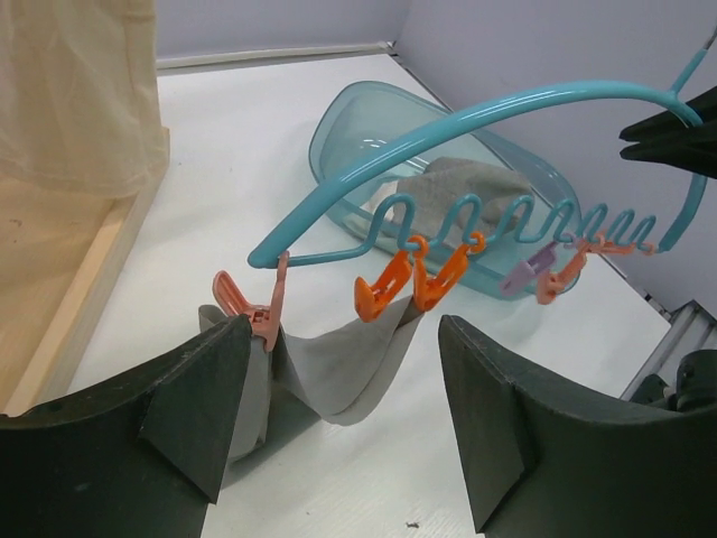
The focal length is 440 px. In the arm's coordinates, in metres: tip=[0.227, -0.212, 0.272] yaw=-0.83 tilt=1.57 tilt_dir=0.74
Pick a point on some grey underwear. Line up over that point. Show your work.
Grey underwear: pixel (336, 376)
Going straight down, the gripper lands at: (249, 496)
Error right in the image ≈ 0.033 m
Error up in the image ≈ 0.047 m
Image right, in the arm's axes = (cos(yaw), sin(yaw)) = (cos(-0.83), sin(-0.83)) = (0.675, -0.738)
Image up, in the arm's axes = (-sin(yaw), cos(yaw)) = (0.738, 0.675)
Move = error right · image right + error up · image up = 0.033 · (0.675, -0.738) + 0.047 · (0.738, 0.675) = (0.057, 0.007) m
Goal = tip + move = (0.227, -0.212) + (0.057, 0.007) = (0.284, -0.205) m
Length of the move = √(0.057² + 0.007²) = 0.057 m
Lined up to begin with (within 0.02 m)? 0.057 ≥ 0.02, so no
